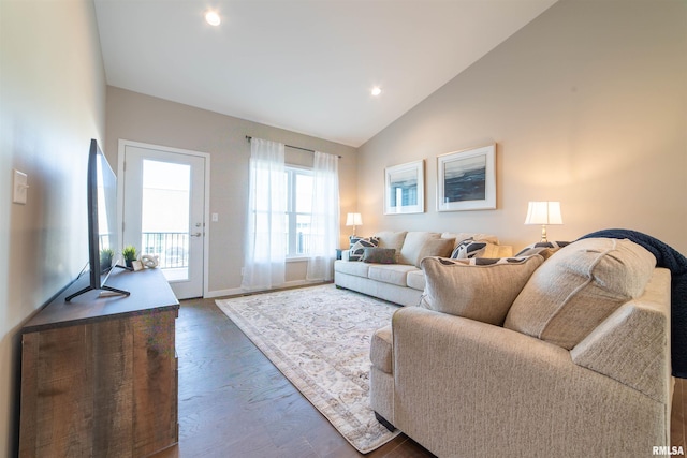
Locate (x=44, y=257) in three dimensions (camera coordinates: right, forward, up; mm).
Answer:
(-1327, 1207, -129)

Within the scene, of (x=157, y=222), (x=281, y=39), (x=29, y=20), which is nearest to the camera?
(x=29, y=20)

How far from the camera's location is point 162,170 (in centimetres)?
349

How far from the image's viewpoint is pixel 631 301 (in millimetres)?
775

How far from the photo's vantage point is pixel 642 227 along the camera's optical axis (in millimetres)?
2420

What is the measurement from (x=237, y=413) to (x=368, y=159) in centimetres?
457

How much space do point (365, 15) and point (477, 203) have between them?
250 cm

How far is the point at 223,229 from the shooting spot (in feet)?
12.8

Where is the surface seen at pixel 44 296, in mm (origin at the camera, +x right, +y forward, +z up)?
(-1308, 1189, -296)

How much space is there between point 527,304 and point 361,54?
3.18 metres

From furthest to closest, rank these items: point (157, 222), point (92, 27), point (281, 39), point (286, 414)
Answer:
1. point (157, 222)
2. point (281, 39)
3. point (92, 27)
4. point (286, 414)

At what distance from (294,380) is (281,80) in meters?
3.31

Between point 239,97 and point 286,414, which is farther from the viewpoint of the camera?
point 239,97

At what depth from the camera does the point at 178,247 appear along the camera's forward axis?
3.61m

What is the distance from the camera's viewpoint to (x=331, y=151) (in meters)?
5.07

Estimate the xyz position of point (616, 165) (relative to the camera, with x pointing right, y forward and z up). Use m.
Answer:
(2.57, 2.56, 0.60)

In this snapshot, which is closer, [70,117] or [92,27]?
[70,117]

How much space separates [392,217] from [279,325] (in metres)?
2.81

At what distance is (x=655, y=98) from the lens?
2.34 m

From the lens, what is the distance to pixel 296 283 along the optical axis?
4609mm

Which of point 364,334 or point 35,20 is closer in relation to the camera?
point 35,20

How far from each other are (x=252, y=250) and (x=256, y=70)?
2.38 metres

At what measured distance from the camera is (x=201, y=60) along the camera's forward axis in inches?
117
